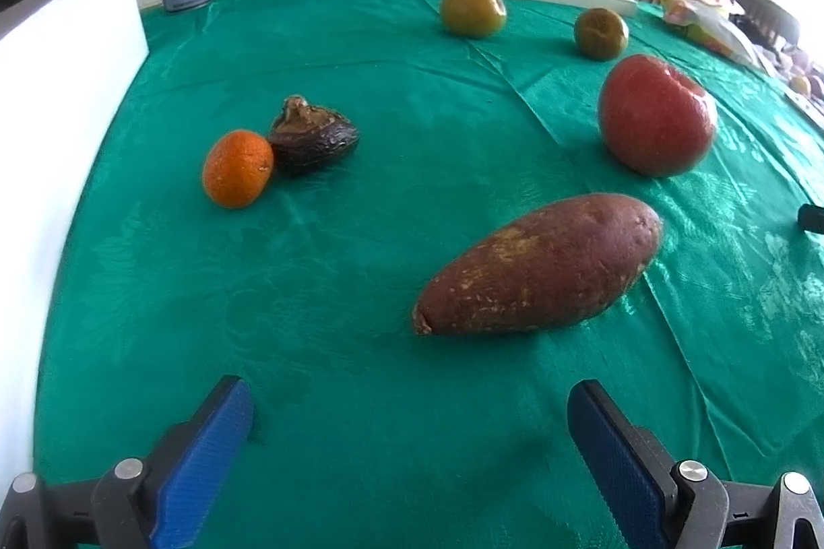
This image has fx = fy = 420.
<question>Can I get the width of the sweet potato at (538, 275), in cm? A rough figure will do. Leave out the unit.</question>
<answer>4</answer>
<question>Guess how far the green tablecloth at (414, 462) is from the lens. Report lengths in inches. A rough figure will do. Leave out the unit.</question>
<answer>4</answer>
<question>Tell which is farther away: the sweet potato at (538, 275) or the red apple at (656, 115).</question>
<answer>red apple</answer>
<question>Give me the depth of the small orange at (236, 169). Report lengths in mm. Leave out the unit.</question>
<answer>147</answer>
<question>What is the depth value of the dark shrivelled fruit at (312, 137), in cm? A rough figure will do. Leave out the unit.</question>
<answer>16</answer>
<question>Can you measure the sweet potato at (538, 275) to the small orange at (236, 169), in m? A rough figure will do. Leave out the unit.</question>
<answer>0.12</answer>
